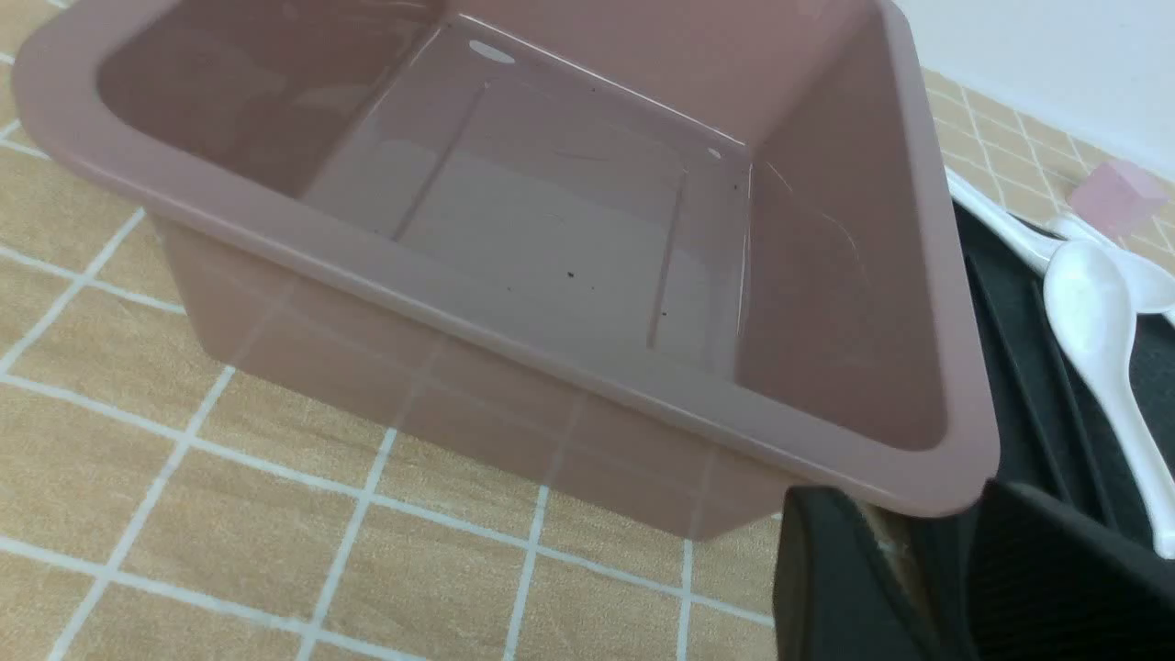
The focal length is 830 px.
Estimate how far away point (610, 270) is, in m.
0.324
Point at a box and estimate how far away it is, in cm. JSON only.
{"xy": [552, 368], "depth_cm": 15.9}
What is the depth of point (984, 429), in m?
0.193
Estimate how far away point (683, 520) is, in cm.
23.9
